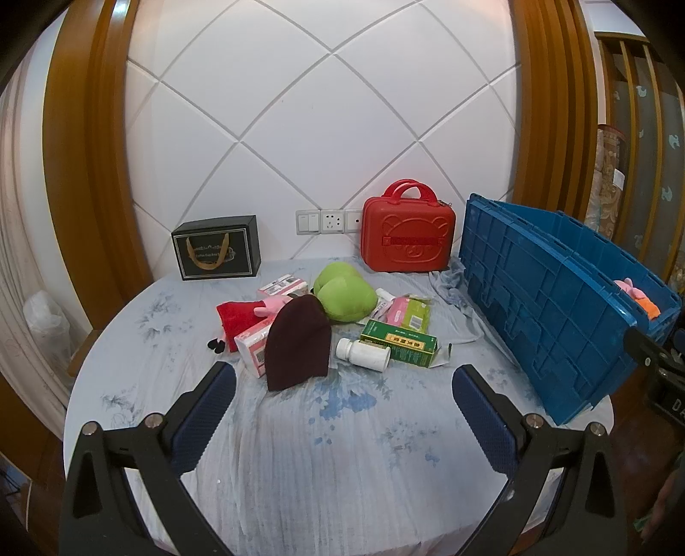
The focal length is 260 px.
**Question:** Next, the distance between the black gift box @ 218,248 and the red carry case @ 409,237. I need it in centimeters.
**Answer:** about 56.8 centimeters

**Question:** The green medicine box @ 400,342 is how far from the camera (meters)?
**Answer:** about 0.499 meters

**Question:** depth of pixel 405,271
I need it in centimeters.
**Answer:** about 84.4 centimeters

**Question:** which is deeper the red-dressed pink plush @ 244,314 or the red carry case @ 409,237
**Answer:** the red carry case

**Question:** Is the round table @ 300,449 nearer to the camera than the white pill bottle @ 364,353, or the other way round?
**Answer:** the round table

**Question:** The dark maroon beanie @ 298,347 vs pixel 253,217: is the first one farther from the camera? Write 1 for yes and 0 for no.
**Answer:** 0

